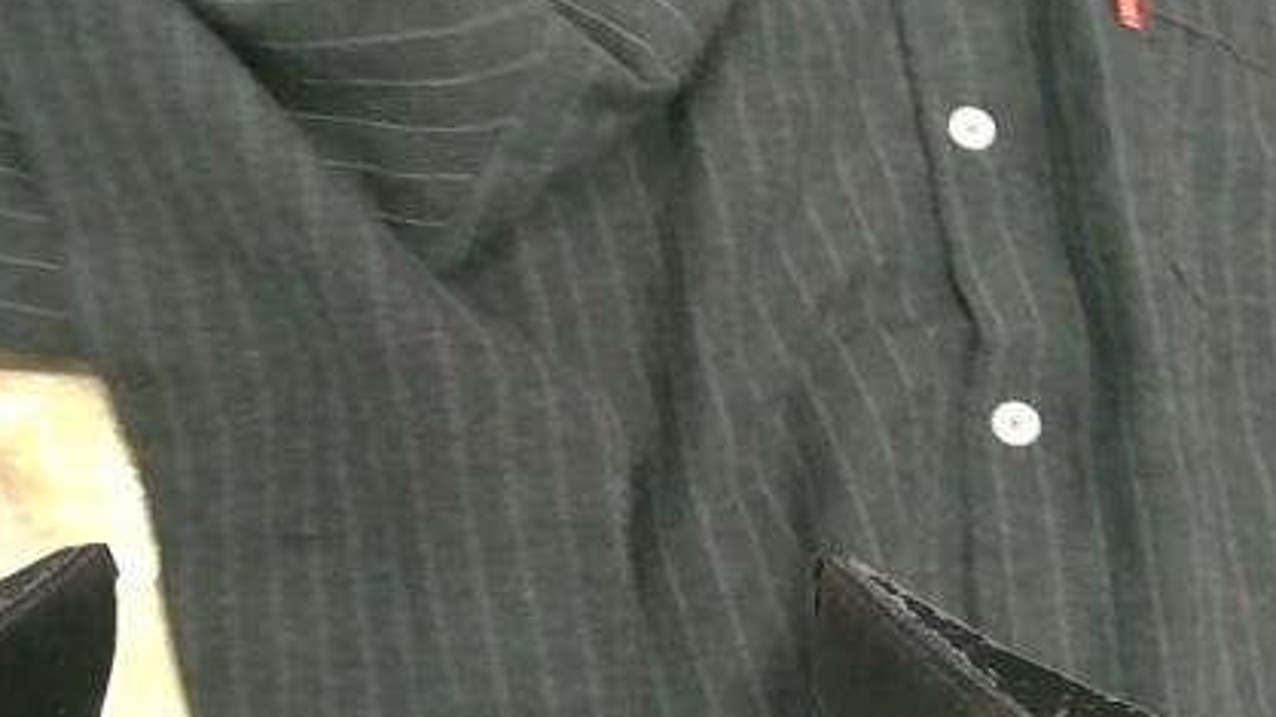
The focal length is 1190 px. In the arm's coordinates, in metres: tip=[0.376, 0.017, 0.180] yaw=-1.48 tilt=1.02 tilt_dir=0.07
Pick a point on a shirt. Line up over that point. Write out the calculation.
Shirt: at (886, 126)
Going straight down, the gripper lands at: (466, 588)
Gap right in the picture ≈ 0.115 m
Gap up in the picture ≈ 0.124 m
Picture right, in the arm's axes = (cos(yaw), sin(yaw)) = (cos(-1.48), sin(-1.48)) = (0.091, -0.996)
Picture up, in the arm's axes = (-sin(yaw), cos(yaw)) = (0.996, 0.091)
Move = gap right × picture right + gap up × picture up = 0.115 × (0.091, -0.996) + 0.124 × (0.996, 0.091) = (0.134, -0.103) m
Goal = tip + move = (0.376, 0.017) + (0.134, -0.103) = (0.510, -0.086) m
Length of the move = √(0.134² + (-0.103)²) = 0.169 m
Lined up before moving (within 0.02 m)? 0.169 ≥ 0.02, so no
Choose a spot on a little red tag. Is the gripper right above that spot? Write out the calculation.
Little red tag: at (1131, 13)
Going straight down, the gripper lands at: (466, 588)
Gap right in the picture ≈ 0.183 m
Gap up in the picture ≈ 0.155 m
Picture right, in the arm's axes = (cos(yaw), sin(yaw)) = (cos(-1.48), sin(-1.48)) = (0.091, -0.996)
Picture up, in the arm's axes = (-sin(yaw), cos(yaw)) = (0.996, 0.091)
Move = gap right × picture right + gap up × picture up = 0.183 × (0.091, -0.996) + 0.155 × (0.996, 0.091) = (0.171, -0.168) m
Goal = tip + move = (0.376, 0.017) + (0.171, -0.168) = (0.547, -0.151) m
Length of the move = √(0.171² + (-0.168)²) = 0.240 m
Lined up (within 0.02 m)? 0.240 ≥ 0.02, so no
